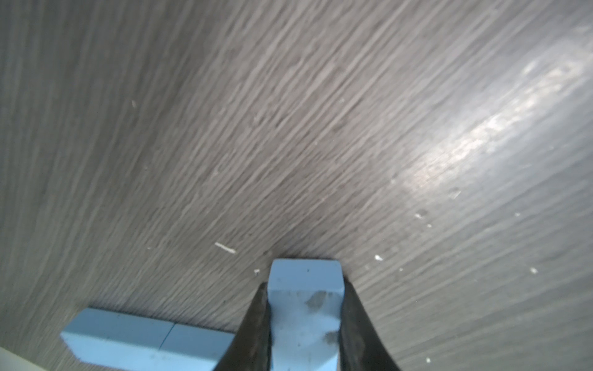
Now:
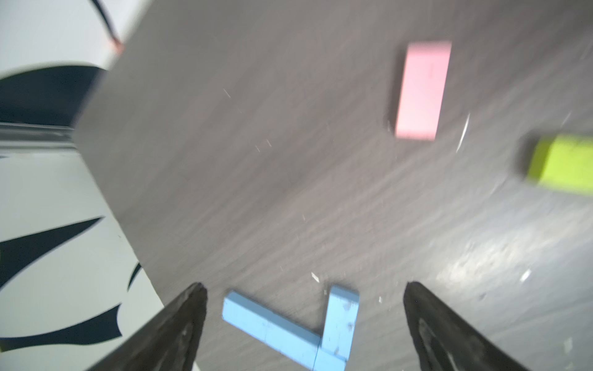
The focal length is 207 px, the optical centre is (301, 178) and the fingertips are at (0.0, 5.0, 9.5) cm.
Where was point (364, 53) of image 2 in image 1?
out of view
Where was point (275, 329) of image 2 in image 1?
[178, 359]
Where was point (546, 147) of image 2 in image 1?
out of view
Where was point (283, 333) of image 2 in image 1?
[195, 362]
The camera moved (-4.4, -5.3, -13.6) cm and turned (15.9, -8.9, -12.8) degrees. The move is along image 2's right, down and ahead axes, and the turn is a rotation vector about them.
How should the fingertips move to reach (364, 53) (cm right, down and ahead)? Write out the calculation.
Match in image 1: out of view, so can't triangulate
Depth by eye ≈ 18.6 cm
Right of the camera ≈ 5.7 cm
Down from the camera ≈ -10.5 cm
Offset = (right, down, depth) - fingertips = (5.7, -10.5, 18.6) - (0.0, 5.0, 9.5) = (5.7, -15.5, 9.1) cm
Between the fingers? no
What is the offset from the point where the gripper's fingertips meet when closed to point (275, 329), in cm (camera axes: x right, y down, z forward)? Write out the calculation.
Match in image 1: (178, 359)
Lens distortion: small
Corrected for the turn = (178, 359) rotated by (-15.9, 8.9, 12.8) degrees = (138, 423)
Shift in x = 138 - 275 = -137 px
Pixels from centre = 138 - 301 = -163 px
Depth = (focal length × move right - pixels from centre × move ahead) / shift = (207 × (-4.4) - (-163) × (-13.6)) / (-137) = (-910.8 - 2216.8) / (-137) = -3127.6 / (-137) = 22.8 cm
Right of the camera ≈ -2.8 cm
Down from the camera ≈ 15.5 cm
Offset = (right, down, depth) - fingertips = (-2.8, 15.5, 22.8) - (0.0, 5.0, 9.5) = (-2.8, 10.5, 13.3) cm
Between the fingers? no
